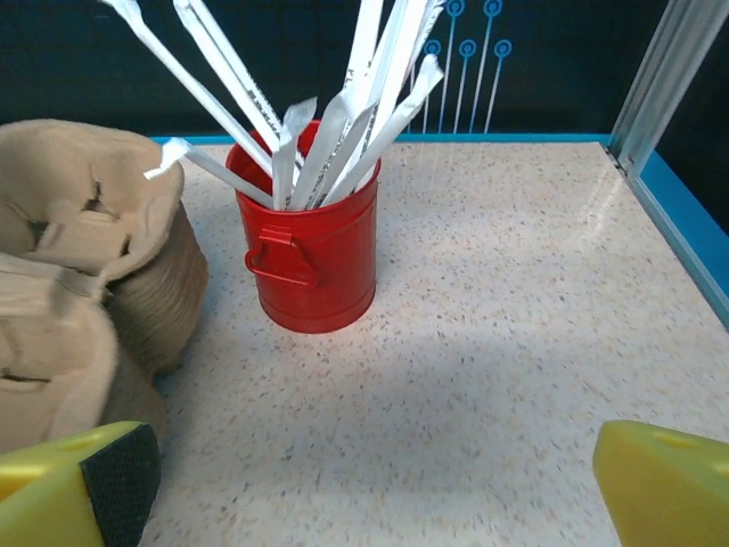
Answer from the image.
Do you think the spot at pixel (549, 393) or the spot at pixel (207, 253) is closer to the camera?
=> spot at pixel (549, 393)
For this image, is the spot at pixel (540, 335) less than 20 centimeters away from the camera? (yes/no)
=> no
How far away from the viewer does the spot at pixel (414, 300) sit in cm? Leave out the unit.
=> 34
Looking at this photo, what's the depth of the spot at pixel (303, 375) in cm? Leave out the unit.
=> 30
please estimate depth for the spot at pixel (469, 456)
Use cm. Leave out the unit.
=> 26
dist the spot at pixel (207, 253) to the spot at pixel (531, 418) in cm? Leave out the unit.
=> 28
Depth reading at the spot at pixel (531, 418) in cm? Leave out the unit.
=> 28
